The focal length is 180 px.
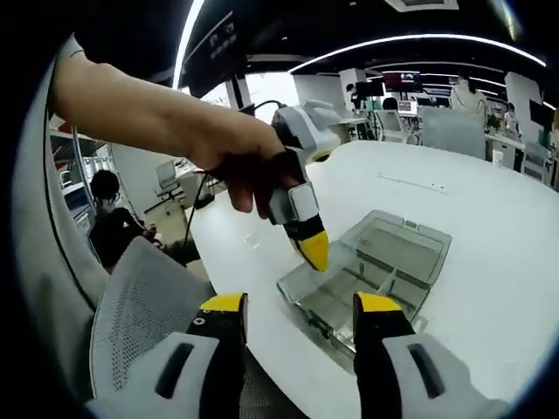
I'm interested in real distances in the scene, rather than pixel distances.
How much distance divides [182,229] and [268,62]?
14.322 ft

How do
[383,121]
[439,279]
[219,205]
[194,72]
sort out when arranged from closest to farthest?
[439,279] < [219,205] < [194,72] < [383,121]

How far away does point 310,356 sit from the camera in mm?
166

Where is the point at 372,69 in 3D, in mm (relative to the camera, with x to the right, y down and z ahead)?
(2525, -4617, 4205)

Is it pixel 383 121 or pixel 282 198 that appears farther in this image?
pixel 383 121

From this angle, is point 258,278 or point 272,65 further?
point 272,65

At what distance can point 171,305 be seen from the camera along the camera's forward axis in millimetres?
186

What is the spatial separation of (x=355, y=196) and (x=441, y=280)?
322 mm

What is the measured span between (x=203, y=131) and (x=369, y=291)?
0.28 m

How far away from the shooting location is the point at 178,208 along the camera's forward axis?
3217mm

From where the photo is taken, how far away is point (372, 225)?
32.1 cm

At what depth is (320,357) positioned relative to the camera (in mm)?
163

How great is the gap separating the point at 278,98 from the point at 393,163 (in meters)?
4.88

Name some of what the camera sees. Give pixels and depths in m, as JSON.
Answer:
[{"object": "case", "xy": [366, 278], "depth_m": 0.245}]

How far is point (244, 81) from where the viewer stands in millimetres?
3801

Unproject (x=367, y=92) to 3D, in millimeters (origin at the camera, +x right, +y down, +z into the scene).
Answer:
(1556, -2546, 3102)

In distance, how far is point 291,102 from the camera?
4642mm

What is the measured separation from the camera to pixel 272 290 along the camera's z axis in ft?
0.89
